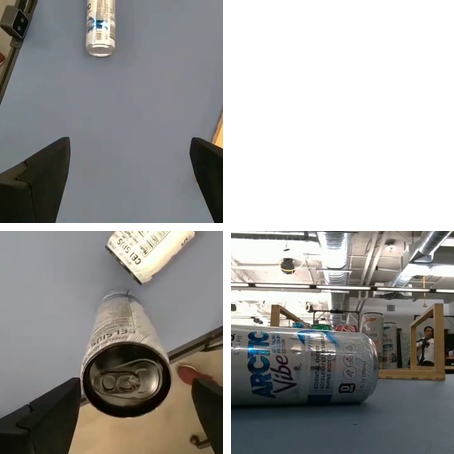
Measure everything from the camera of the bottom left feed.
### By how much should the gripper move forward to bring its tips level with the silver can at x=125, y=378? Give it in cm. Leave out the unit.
1.3

